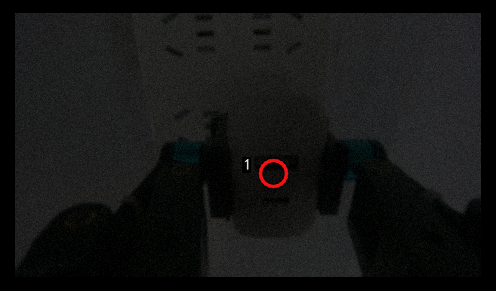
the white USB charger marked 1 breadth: 3.3 centimeters
